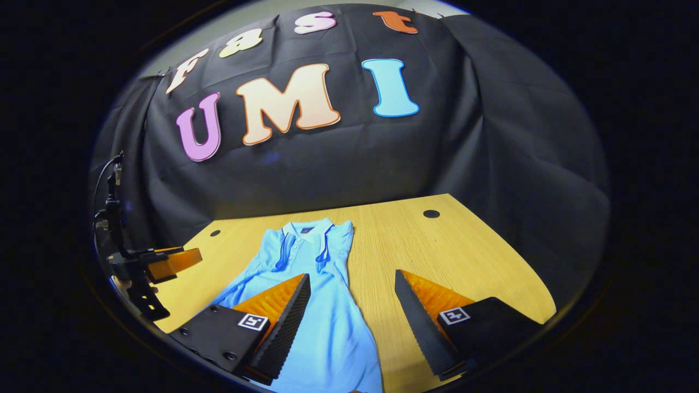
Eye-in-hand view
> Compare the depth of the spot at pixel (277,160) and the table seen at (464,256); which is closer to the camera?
the table seen at (464,256)
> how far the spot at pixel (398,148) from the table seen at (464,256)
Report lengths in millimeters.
449 millimeters
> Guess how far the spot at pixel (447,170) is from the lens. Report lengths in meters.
0.634 meters
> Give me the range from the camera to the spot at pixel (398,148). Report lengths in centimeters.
57.4 centimeters
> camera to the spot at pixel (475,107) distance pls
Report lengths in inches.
20.2 inches
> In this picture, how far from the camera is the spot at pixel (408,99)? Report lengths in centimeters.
50.3 centimeters
